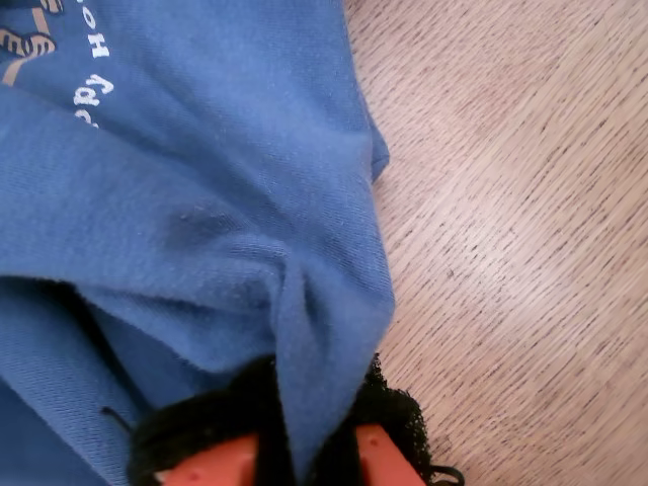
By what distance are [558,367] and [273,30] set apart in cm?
15.5

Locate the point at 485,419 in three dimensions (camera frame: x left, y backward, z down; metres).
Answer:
(-0.070, -0.127, 0.065)

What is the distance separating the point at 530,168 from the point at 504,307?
0.052 m

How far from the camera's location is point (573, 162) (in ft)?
0.414

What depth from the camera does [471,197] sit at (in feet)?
0.426

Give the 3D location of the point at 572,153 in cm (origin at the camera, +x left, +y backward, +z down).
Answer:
(-10.2, -12.6, -3.3)

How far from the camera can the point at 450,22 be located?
0.435 ft

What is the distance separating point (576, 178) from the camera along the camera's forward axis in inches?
4.96

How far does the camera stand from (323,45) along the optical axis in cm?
11.3

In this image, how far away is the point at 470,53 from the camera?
0.432ft

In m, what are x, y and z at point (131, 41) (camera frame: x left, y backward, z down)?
(0.058, -0.123, -0.072)

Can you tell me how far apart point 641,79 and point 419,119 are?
0.083 meters

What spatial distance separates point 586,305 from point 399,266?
67 millimetres

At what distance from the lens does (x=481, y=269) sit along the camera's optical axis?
12.9 centimetres

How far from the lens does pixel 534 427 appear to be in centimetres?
12.5

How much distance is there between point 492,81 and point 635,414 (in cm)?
13.3

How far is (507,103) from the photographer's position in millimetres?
130

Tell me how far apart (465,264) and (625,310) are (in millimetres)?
58
